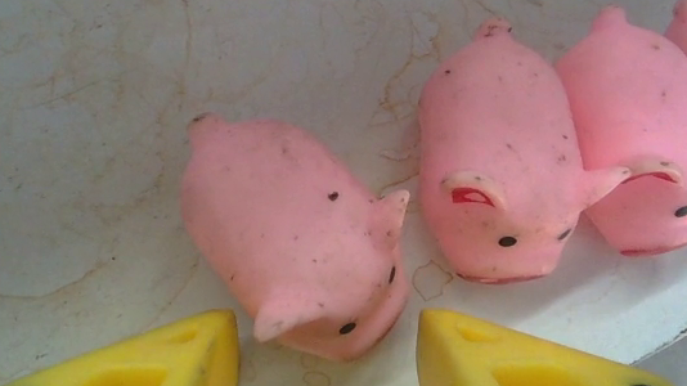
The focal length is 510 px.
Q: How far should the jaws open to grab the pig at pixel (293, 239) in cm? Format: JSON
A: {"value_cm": 3.6}
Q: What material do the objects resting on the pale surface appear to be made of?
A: They appear to be made of soft rubber or vinyl.
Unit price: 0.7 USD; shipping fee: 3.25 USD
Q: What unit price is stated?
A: 0.7 USD
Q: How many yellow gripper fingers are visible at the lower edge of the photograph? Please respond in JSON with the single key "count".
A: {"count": 2}
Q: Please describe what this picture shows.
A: Several speckled pink toy pigs rest on a stained, pale surface, with the two yellow fingers of a gripper visible in the foreground.
